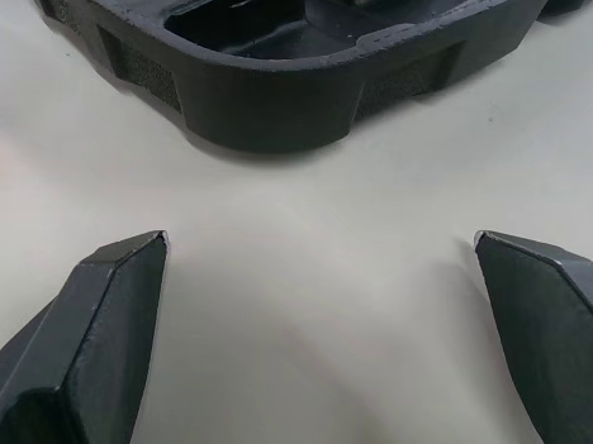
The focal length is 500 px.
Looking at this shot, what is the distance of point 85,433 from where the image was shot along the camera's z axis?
0.061 meters

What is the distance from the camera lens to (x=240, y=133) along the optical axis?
0.383 feet

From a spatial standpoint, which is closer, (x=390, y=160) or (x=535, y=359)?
(x=535, y=359)

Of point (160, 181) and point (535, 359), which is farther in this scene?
point (160, 181)

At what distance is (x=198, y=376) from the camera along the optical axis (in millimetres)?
93

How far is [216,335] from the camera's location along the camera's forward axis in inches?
3.87

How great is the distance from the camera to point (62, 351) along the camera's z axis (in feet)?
0.200

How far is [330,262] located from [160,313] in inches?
1.49

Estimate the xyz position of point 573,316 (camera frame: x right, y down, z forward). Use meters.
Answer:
(0.040, 0.014, 0.072)

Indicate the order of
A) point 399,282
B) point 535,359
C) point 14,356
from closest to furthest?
point 14,356, point 535,359, point 399,282

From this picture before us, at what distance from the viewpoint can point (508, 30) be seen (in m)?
0.142

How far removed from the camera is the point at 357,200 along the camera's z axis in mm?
122

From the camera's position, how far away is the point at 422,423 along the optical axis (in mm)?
91

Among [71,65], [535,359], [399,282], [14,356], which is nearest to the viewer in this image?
[14,356]

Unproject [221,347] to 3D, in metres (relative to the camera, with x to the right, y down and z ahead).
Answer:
(-0.015, 0.025, 0.097)

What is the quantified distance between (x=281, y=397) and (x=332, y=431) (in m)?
0.011

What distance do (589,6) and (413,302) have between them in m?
0.155

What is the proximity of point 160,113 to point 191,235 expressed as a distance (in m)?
0.045

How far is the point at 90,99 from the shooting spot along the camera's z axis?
5.52 inches

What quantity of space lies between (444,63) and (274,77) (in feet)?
0.186

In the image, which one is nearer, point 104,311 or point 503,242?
point 104,311

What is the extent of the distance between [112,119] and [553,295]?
11.5 cm

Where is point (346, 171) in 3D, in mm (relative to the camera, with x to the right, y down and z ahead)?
(13, -13, 128)
